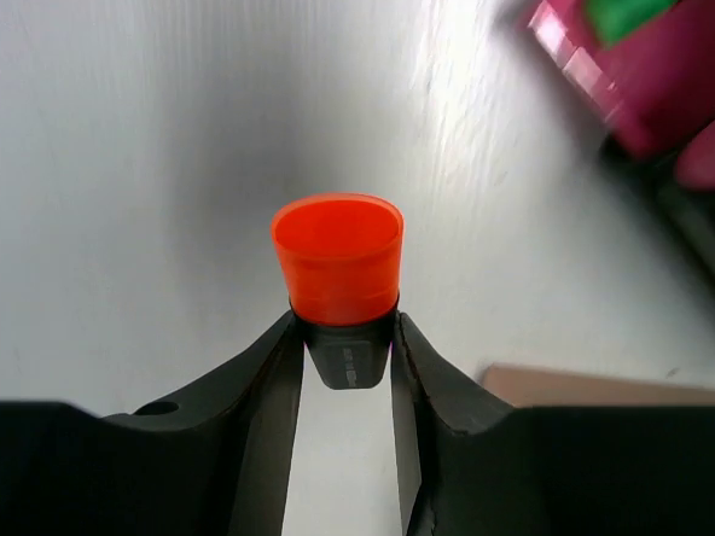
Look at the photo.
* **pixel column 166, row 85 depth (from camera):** 24.5 centimeters.
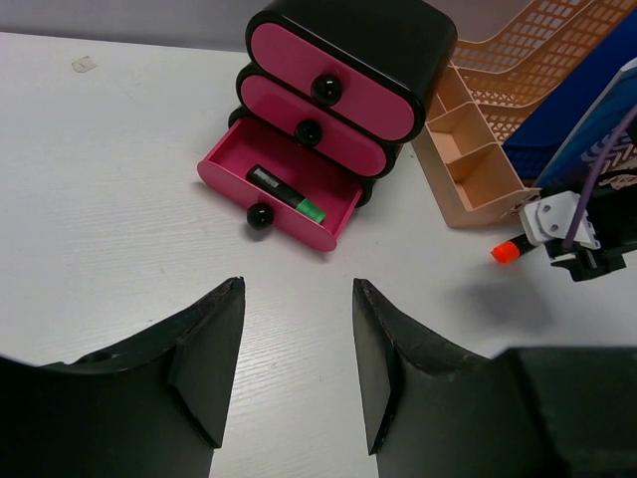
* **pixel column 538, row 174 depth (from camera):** 57.8 centimeters.
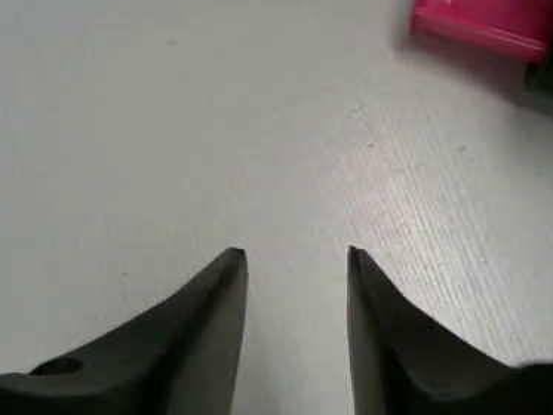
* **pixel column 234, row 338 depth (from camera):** 14.8 centimeters.
